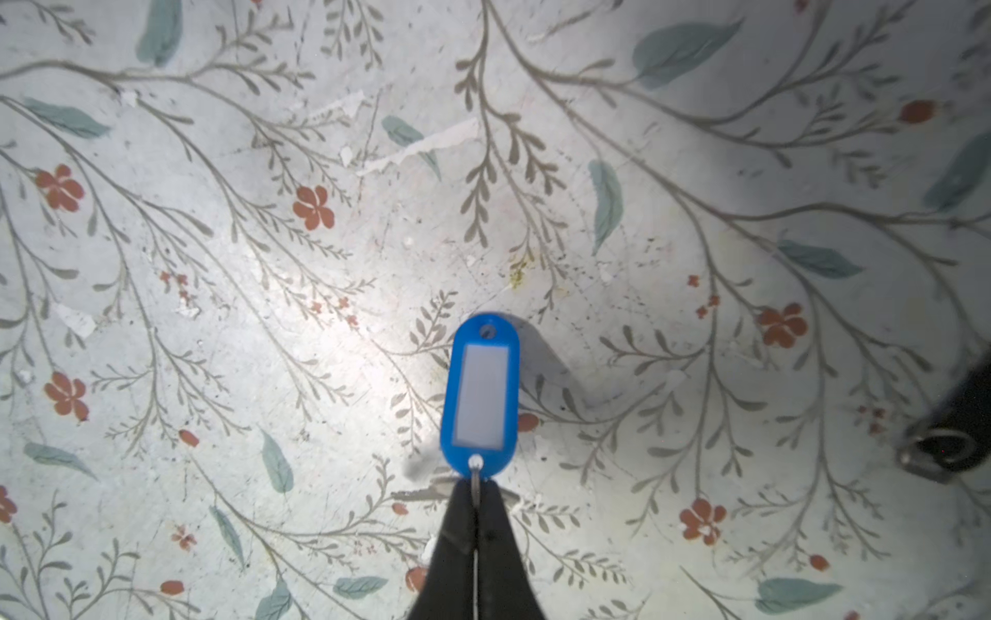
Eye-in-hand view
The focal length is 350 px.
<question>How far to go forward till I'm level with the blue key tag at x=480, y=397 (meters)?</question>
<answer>0.021 meters.</answer>
